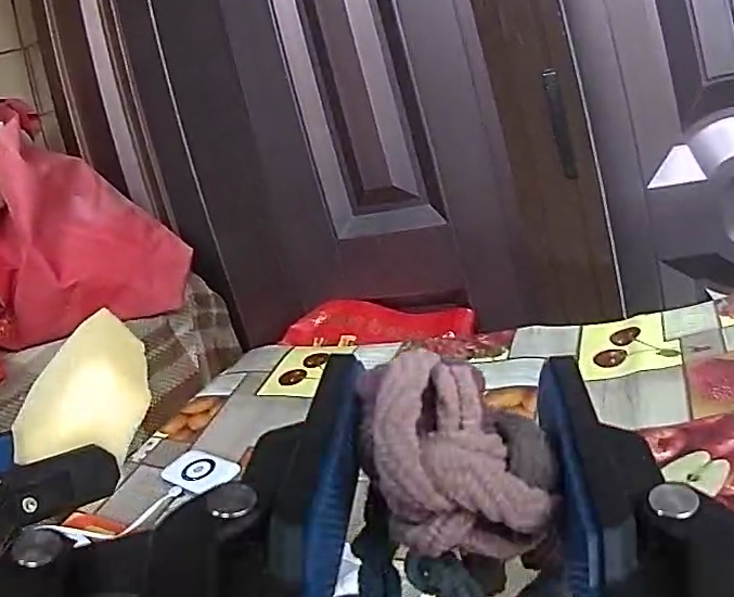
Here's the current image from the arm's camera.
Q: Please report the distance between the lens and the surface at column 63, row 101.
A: About 106.9 cm
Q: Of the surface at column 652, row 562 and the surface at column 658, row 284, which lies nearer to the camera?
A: The surface at column 652, row 562
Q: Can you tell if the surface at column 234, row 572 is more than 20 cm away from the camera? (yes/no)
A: No
